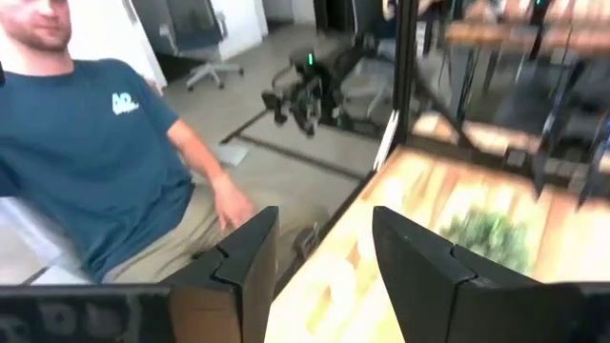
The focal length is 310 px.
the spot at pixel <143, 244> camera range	92.1 cm.
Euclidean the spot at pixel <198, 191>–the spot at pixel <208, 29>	278.8 cm.
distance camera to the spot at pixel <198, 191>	106.4 cm.
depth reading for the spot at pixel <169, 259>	90.9 cm.
